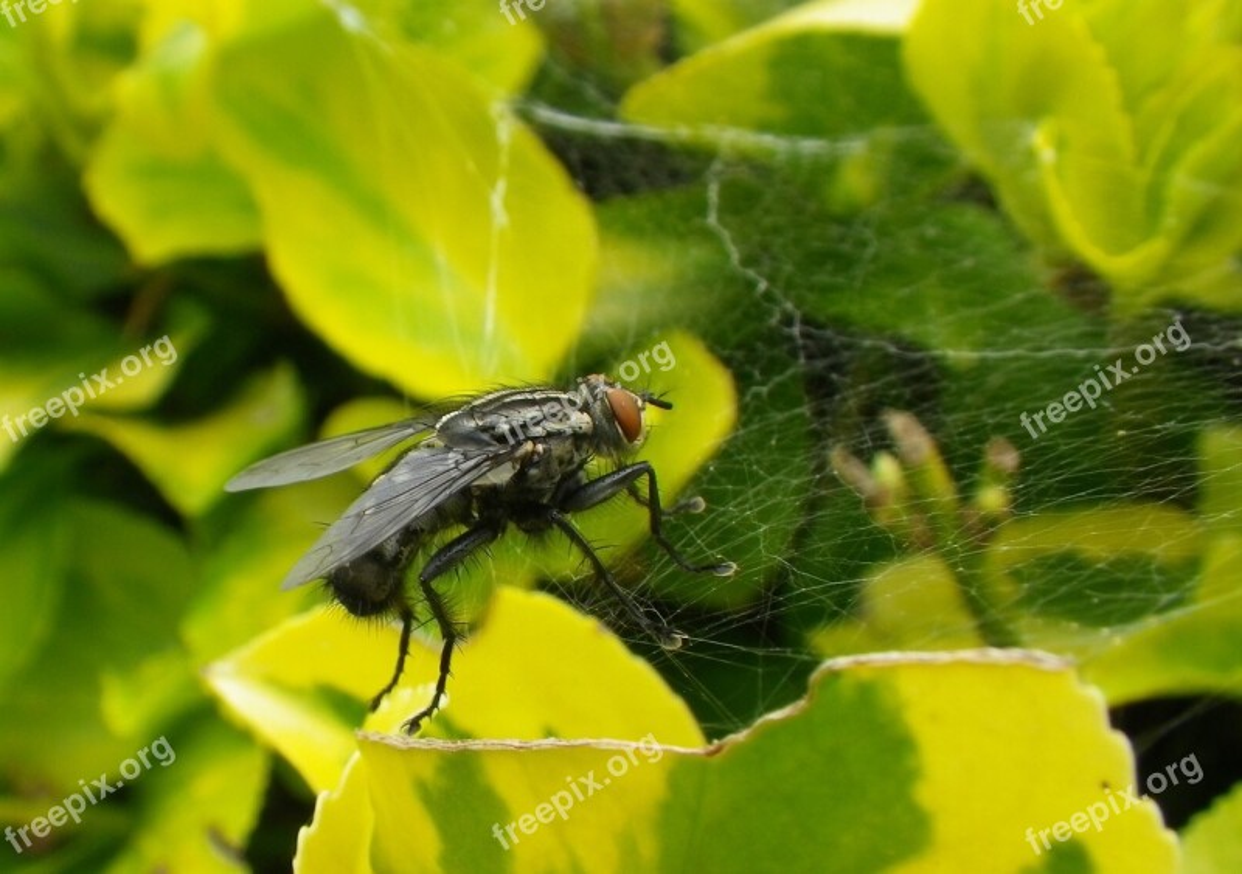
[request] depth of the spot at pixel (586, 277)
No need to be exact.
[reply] 0.06 m
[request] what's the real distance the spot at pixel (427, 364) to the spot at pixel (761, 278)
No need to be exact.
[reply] 0.01 m
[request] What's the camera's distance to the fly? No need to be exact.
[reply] 0.06 m
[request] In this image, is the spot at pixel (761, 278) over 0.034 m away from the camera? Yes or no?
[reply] Yes
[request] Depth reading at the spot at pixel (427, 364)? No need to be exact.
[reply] 0.06 m
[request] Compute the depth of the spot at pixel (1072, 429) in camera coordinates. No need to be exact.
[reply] 0.05 m
